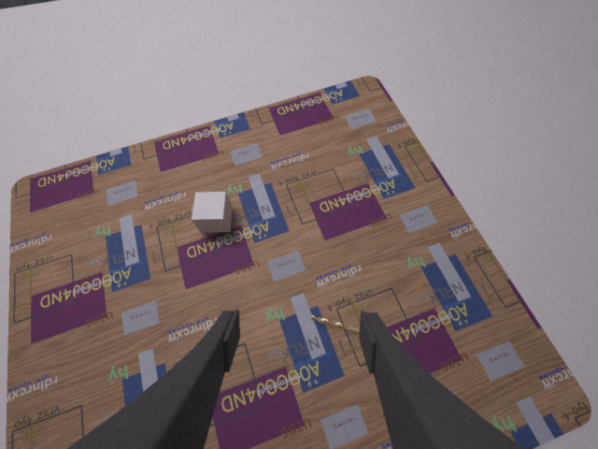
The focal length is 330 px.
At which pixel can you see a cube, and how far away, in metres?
(212, 211), 0.336 metres

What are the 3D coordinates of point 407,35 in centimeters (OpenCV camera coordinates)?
(15.9, -27.6, 48.6)

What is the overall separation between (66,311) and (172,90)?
0.992ft

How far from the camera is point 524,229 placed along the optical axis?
0.351m

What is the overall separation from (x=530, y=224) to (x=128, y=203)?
0.441m

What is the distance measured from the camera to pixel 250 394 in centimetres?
29.3

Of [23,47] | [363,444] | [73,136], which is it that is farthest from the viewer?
[23,47]

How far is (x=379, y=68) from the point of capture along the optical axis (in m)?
0.459

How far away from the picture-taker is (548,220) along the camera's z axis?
354 mm

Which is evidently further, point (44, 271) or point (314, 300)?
point (44, 271)

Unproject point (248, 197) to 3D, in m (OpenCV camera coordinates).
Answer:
(-0.058, -0.030, 0.378)

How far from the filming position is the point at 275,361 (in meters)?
0.304

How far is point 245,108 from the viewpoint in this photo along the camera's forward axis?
438 mm

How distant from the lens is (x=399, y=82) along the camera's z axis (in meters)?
0.447

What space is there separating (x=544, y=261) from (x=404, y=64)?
1.001 feet

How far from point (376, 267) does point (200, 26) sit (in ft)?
1.476

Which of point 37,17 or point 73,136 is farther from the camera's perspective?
point 37,17

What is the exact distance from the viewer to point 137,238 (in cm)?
36.1
